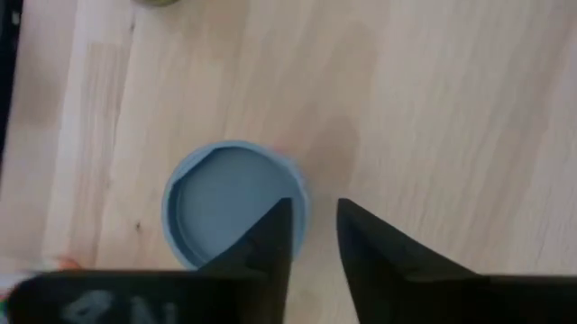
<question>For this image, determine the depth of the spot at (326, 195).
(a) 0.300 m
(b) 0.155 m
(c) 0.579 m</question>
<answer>b</answer>
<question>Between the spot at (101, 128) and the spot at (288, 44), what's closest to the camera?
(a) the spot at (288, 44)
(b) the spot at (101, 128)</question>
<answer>a</answer>
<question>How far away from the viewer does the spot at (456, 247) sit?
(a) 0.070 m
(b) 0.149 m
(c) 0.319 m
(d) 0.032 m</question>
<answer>b</answer>
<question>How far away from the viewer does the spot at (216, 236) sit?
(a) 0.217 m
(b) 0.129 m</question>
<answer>b</answer>
